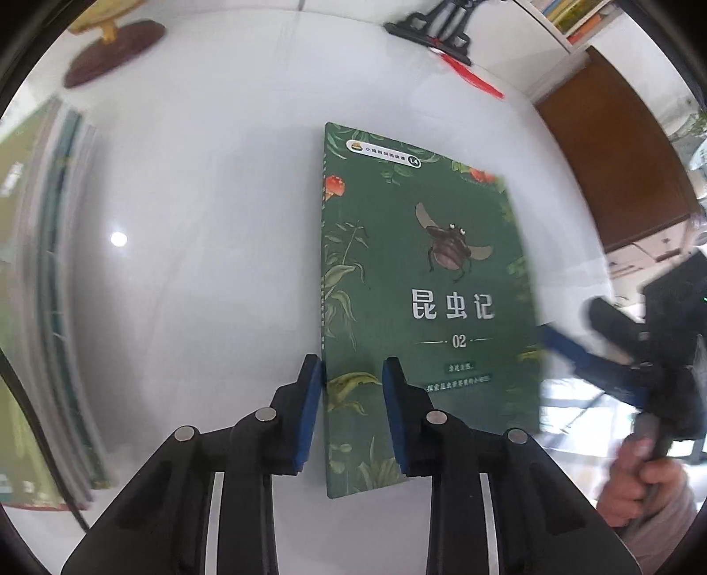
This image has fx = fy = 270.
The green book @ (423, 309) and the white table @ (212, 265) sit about 4.2 in from each other.
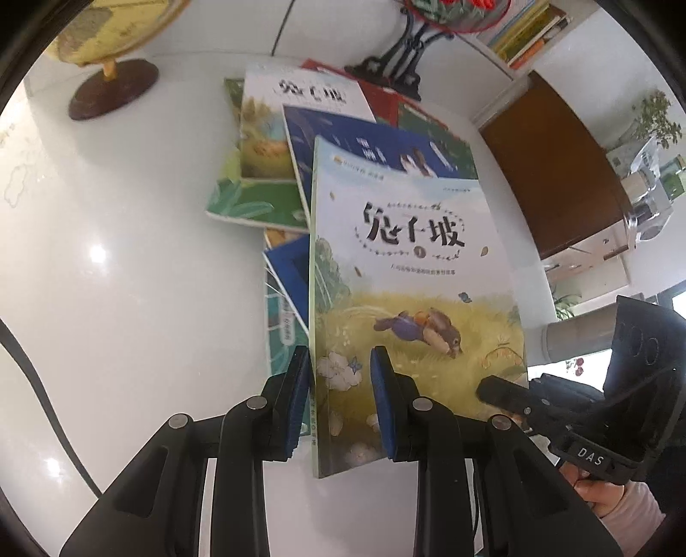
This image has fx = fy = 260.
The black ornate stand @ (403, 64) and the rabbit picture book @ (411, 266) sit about 16.0 in from each other.
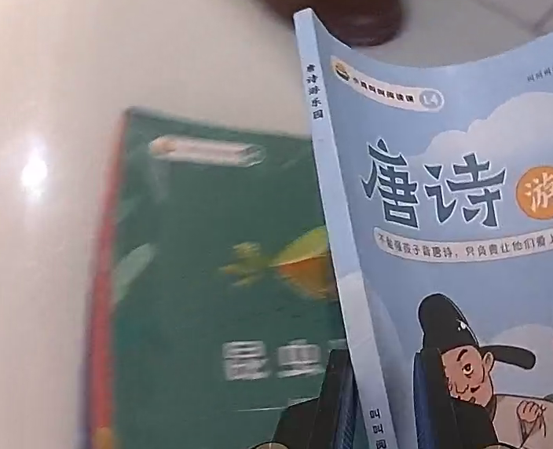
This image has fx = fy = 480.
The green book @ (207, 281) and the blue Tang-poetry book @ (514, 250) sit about 5.2 in from each other.
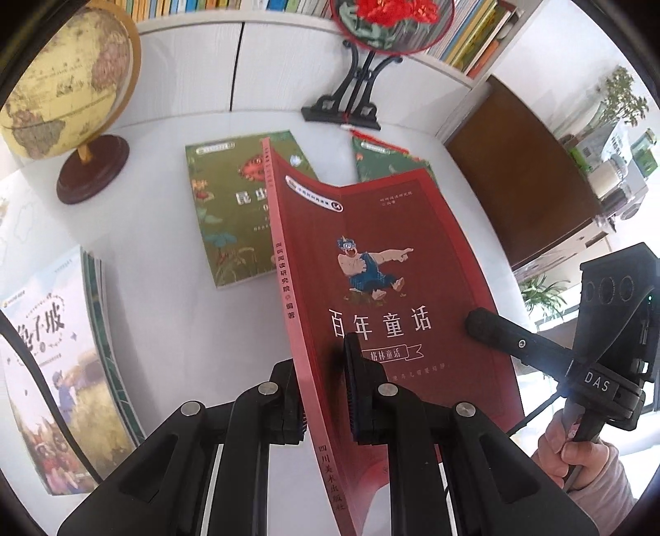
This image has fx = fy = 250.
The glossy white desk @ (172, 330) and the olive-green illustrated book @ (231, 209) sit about 6.0 in from each other.
